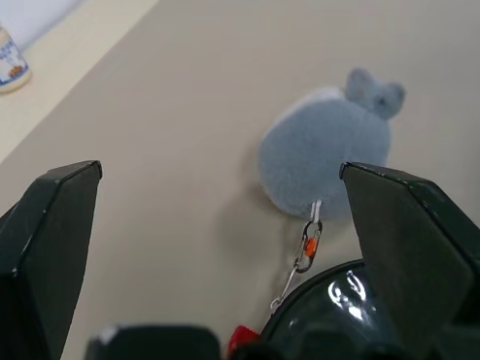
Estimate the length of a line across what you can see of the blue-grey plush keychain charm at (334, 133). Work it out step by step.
Actual size ≈ 9.2 cm
Endpoints: (284, 210), (373, 77)
Apparent size = sqrt((373 - 284)^2 + (210 - 77)^2) = 160 px
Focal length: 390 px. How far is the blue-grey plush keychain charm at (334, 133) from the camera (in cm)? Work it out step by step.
Depth = focal length * actual size / apparent size = 390 * 9.2 / 160 = 22.4 cm
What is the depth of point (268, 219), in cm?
25.0
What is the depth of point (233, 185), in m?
0.281
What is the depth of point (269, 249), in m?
0.234
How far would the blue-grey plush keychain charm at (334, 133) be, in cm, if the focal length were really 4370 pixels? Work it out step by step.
Depth = focal length * actual size / apparent size = 4370 * 9.2 / 160 = 251.3 cm
